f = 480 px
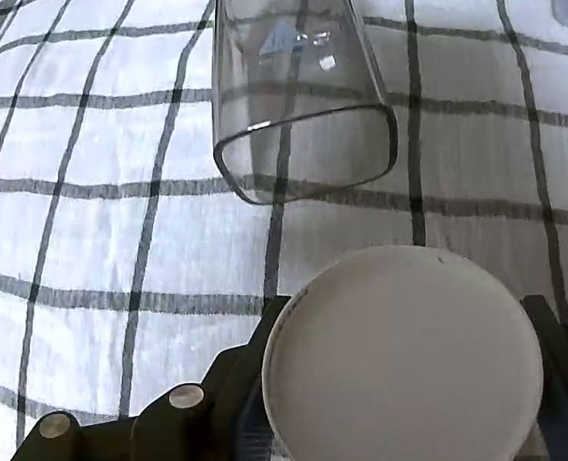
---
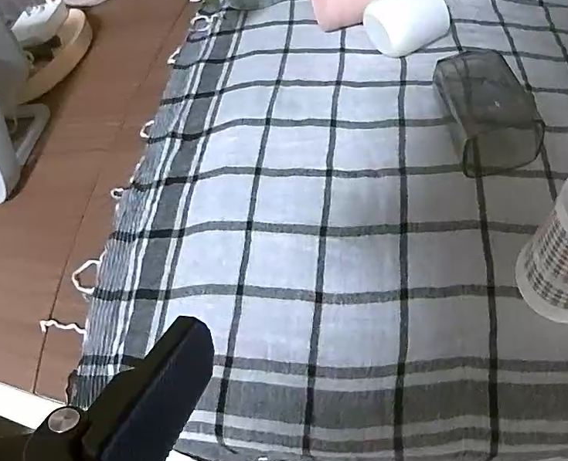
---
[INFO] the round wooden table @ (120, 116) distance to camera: 492 millimetres
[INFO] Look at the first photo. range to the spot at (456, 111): 203 millimetres
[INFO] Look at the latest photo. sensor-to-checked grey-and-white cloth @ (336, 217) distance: 357 millimetres
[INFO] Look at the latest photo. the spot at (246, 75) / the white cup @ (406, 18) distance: 170 millimetres
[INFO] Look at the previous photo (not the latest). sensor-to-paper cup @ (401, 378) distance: 79 millimetres
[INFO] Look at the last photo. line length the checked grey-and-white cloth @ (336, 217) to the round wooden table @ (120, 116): 284 millimetres
